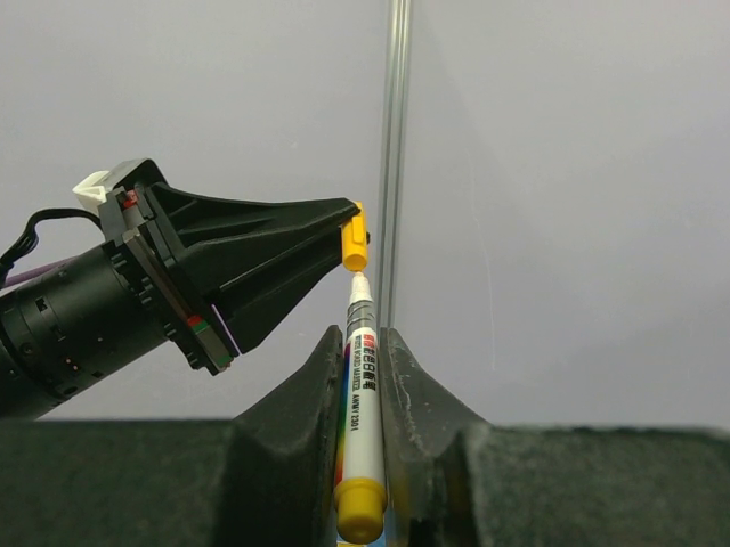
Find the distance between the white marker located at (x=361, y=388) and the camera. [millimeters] It's roughly 120mm from the lens.
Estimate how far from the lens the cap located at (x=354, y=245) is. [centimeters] 21.6cm.
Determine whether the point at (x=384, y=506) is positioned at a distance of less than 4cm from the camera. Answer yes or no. No.
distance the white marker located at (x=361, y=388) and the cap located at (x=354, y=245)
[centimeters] roughly 10.4cm
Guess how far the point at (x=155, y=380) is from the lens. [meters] Close to 0.659m.
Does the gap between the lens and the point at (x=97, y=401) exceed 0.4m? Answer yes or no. Yes.
